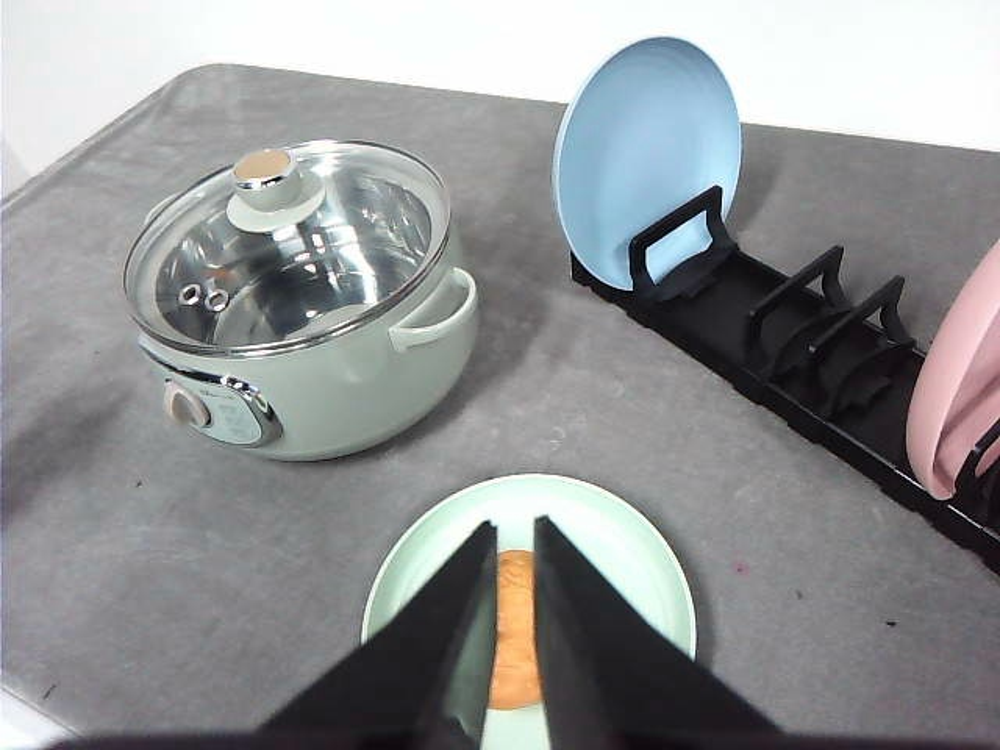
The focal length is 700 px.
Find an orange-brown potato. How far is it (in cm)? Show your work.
Position in the image: (516, 688)
Opposite edges: (514, 550), (514, 708)
Size in the image = 708 − 550 = 158 px
True size ≈ 8.7 cm
Distance = focal length × true size ÷ size in the image = 700 × 8.7 ÷ 158 = 38.5 cm
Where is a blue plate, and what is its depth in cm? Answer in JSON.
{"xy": [647, 139], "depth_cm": 59.8}
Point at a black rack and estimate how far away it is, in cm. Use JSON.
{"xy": [817, 363], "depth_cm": 49.8}
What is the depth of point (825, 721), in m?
0.395
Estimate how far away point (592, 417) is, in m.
0.551
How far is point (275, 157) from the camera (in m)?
0.492
